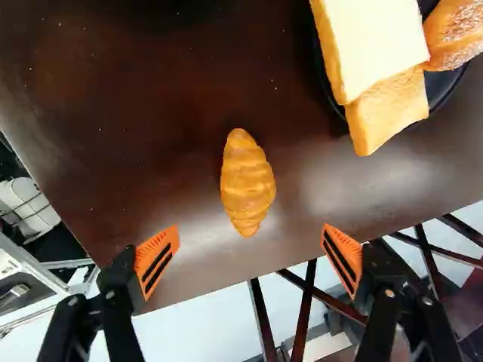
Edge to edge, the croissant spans 0.063 m.
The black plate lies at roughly 0.232 m from the camera.
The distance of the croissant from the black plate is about 0.313 m.
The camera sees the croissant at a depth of 0.193 m.
